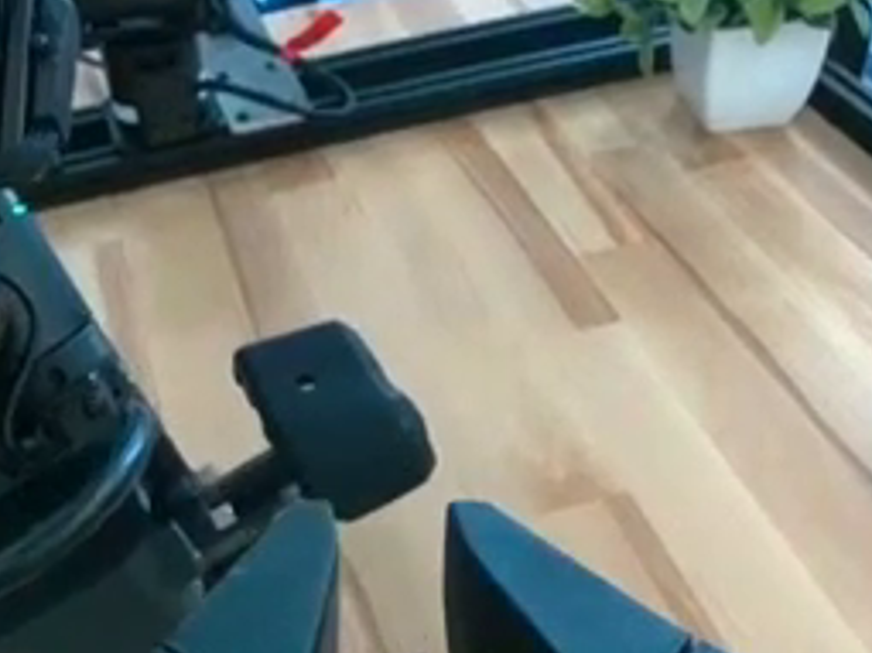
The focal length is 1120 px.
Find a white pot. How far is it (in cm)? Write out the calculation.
Pixel: (743, 76)
Edge pixels: (677, 83), (817, 74)
Size in the image = √((817 - 677)² + (83 - 74)²) = 140 px
True size ≈ 7.3 cm
Depth = focal length · true size / size in the image = 1120 · 7.3 / 140 = 58.4 cm
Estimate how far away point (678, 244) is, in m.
0.564
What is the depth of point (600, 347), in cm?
51.4
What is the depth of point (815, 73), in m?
0.606
